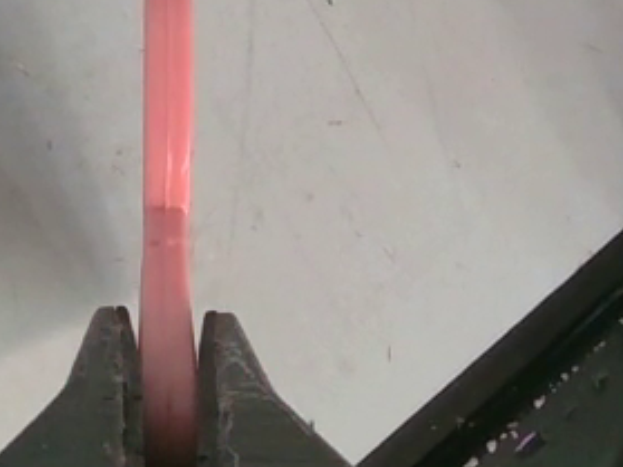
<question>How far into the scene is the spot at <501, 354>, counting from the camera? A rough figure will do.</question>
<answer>Approximately 421 mm.</answer>
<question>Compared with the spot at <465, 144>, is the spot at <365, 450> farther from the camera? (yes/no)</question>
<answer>No.</answer>
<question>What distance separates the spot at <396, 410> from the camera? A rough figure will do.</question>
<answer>Approximately 381 mm.</answer>
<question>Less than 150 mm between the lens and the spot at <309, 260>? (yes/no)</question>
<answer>No.</answer>
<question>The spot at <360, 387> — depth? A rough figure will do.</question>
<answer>Approximately 375 mm.</answer>
